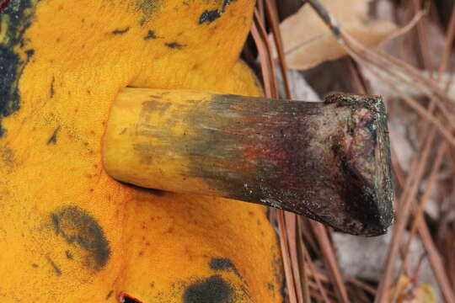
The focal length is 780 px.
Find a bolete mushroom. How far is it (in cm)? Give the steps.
Pixel: (258, 151)
Edges: (106, 129), (389, 172)
Size in the image = sqrt((389 - 106)^2 + (172 - 129)^2) = 286 px
True size: about 6.5 cm
Depth = focal length * true size / size in the image = 780 * 6.5 / 286 = 17.7 cm
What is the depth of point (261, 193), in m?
0.18
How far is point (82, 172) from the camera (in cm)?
18.3
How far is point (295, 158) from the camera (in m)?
0.17
